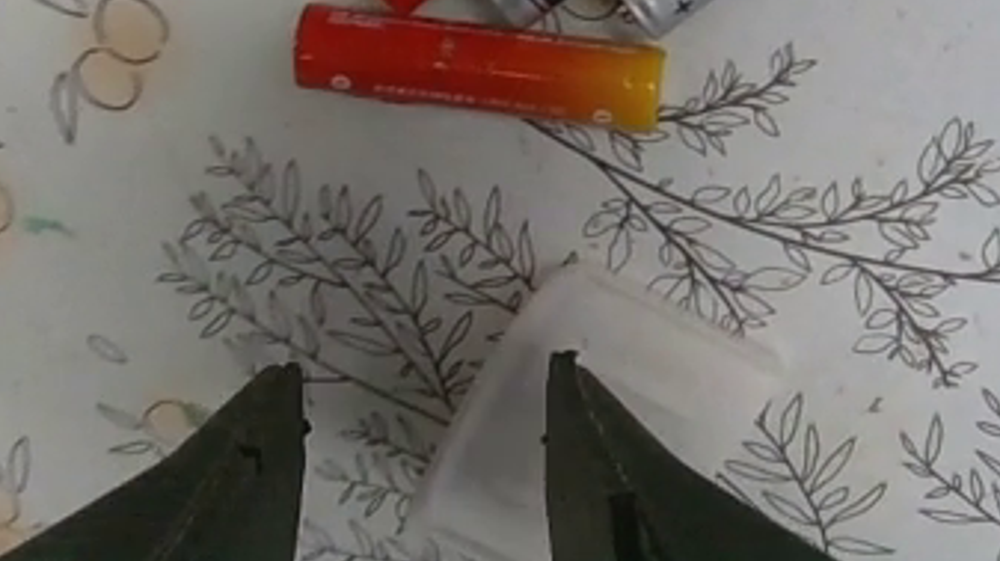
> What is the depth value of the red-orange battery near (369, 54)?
0.136 meters.
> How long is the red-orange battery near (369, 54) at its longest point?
Roughly 0.042 meters.
